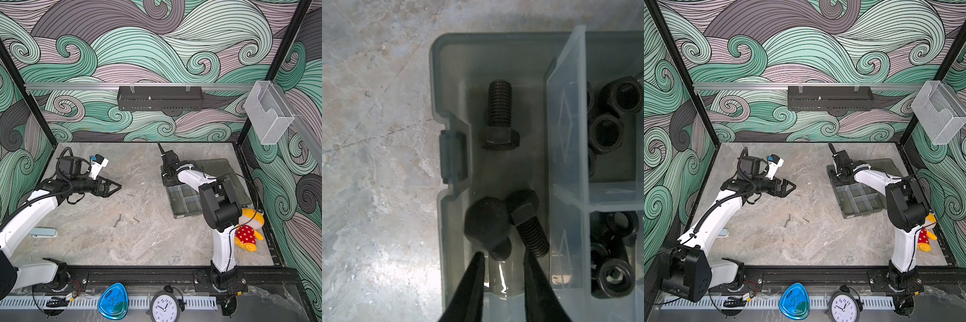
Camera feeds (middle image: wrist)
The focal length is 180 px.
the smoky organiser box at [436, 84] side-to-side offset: 31 millimetres left
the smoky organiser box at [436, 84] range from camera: 89 millimetres
